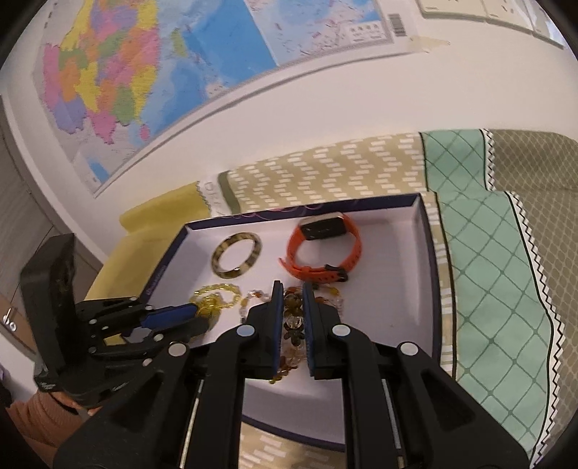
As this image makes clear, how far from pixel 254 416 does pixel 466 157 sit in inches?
12.94

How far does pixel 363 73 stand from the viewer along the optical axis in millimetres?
188

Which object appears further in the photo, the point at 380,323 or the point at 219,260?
the point at 219,260

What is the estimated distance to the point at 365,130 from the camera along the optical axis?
237 millimetres

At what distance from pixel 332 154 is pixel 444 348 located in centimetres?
23.2

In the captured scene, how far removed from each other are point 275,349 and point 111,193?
713 millimetres

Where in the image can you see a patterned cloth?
[487, 288]

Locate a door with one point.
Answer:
[14,252]

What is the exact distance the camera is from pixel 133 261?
0.37 m

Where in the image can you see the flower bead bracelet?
[292, 314]

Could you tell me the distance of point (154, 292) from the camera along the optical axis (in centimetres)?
24.0

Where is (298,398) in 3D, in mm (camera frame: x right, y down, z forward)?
(5, 113, 120)

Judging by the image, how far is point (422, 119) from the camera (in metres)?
0.20

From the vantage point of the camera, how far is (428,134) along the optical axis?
0.660ft

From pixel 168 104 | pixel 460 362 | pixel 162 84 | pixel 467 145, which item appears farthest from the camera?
pixel 168 104

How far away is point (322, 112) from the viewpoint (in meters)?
0.24

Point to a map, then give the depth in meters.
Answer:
[144,72], 0.223 meters

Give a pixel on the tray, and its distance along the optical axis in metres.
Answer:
(429, 271), 0.132 metres

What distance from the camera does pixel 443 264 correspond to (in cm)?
14.1

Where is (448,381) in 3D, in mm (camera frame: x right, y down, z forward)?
(46, 44, 41)

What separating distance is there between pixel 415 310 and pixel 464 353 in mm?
50

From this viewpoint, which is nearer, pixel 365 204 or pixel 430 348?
pixel 430 348
